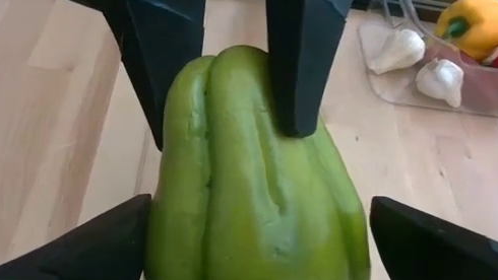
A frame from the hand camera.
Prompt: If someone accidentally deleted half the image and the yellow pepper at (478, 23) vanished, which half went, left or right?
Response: right

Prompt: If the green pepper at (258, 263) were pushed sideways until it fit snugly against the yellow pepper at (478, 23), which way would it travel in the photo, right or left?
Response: right

